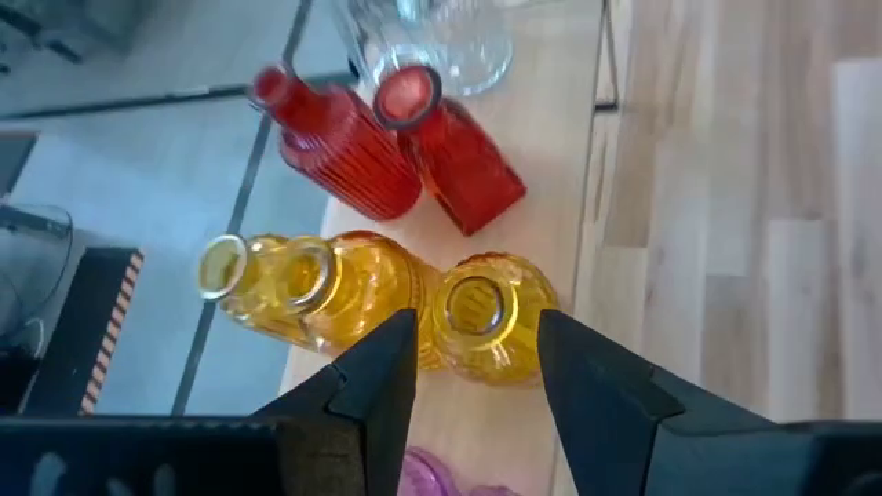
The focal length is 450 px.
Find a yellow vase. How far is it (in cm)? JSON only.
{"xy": [494, 294], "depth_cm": 18.3}
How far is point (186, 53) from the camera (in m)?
2.608
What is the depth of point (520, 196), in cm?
29.2
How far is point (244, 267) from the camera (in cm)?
22.4
